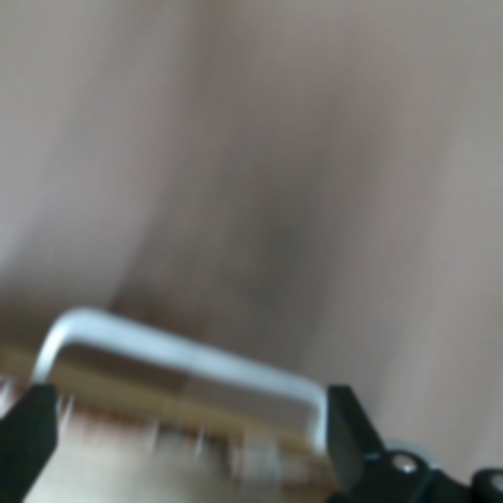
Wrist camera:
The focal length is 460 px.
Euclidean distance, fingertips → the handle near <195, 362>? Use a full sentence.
The handle near <195, 362> lies roughly 9.6 in from the fingertips.
